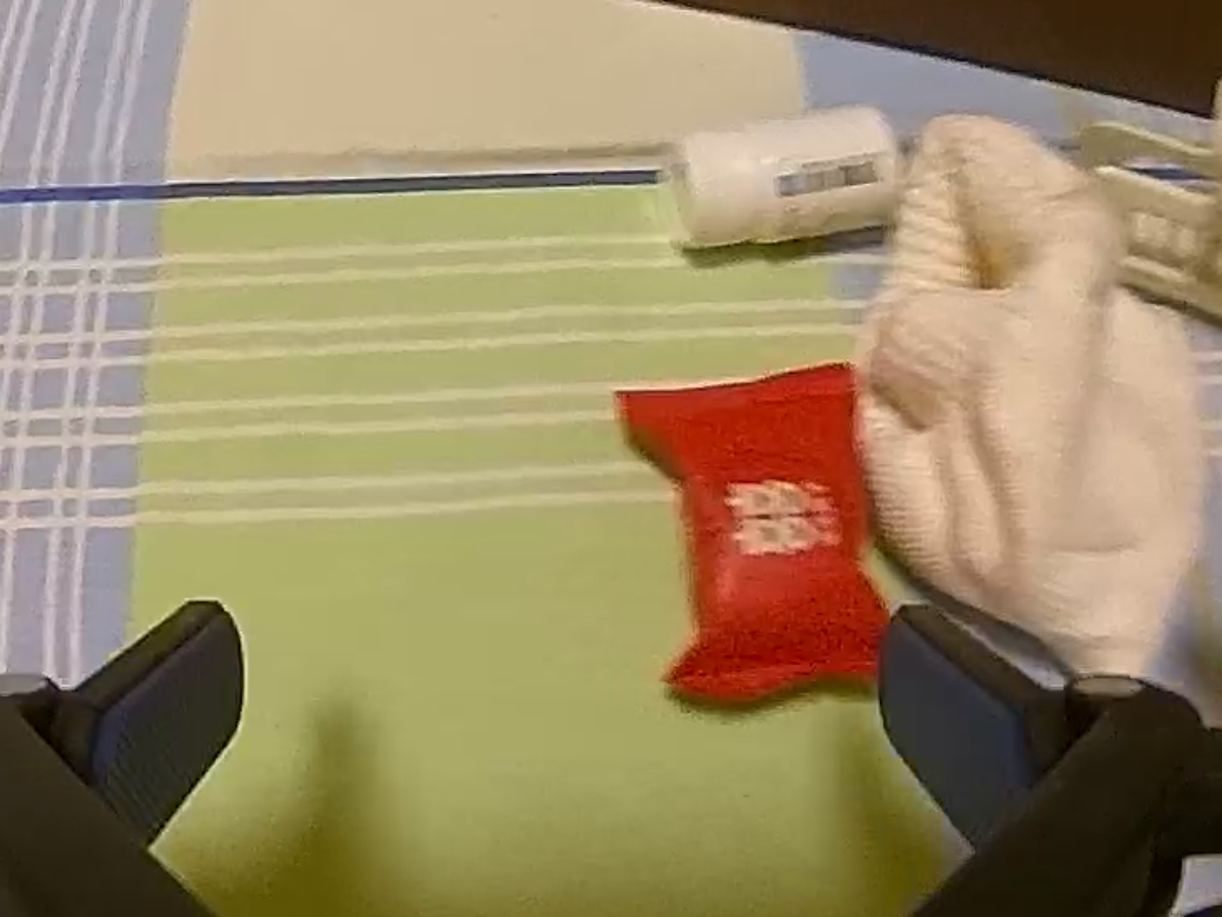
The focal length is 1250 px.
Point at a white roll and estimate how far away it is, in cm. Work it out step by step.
Location: (805, 177)
Endpoints: (775, 120), (796, 239)
Apparent size = √((796 - 775)² + (239 - 120)²) = 121 px
Physical size ≈ 2.5 cm
Depth = focal length × physical size / apparent size = 1250 × 2.5 / 121 = 25.8 cm
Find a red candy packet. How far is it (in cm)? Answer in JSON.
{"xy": [767, 471], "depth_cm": 22.0}
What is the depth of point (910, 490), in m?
0.22
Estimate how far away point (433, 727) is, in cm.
21.6
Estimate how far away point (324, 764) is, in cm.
21.1
